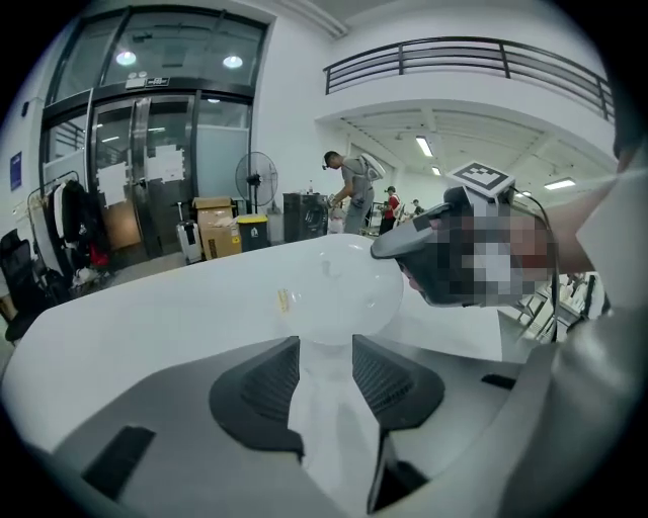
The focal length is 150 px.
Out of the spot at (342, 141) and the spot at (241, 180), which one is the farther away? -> spot at (342, 141)
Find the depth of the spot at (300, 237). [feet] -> 8.0
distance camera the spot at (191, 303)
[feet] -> 0.7
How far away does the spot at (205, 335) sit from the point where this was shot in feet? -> 0.6
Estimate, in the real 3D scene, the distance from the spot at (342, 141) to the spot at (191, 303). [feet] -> 13.6
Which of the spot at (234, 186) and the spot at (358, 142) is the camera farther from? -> spot at (358, 142)
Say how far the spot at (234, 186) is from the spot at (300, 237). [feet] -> 4.9
